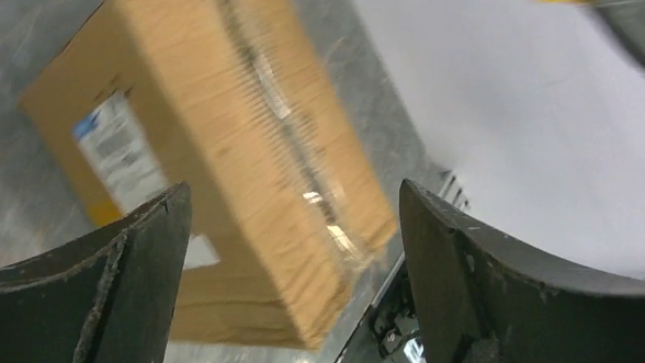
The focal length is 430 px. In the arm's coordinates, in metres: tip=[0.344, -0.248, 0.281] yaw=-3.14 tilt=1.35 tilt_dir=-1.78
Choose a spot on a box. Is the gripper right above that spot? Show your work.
Box: at (192, 81)
Going straight down, the gripper lands at: (57, 263)
Offset right in the picture ≈ 0.008 m
Offset up in the picture ≈ 0.090 m
Picture right, in the arm's axes = (cos(yaw), sin(yaw)) = (cos(-3.14), sin(-3.14)) = (-1.000, -0.002)
Picture up, in the arm's axes = (-sin(yaw), cos(yaw)) = (0.002, -1.000)
Move = offset right × picture right + offset up × picture up = 0.008 × (-1.000, -0.002) + 0.090 × (0.002, -1.000) = (-0.008, -0.090) m
Target = tip + move = (0.344, -0.248) + (-0.008, -0.090) = (0.336, -0.338) m
Distance to move = √((-0.008)² + (-0.090)²) = 0.090 m
Lined up (within 0.02 m)? 0.090 ≥ 0.02, so no
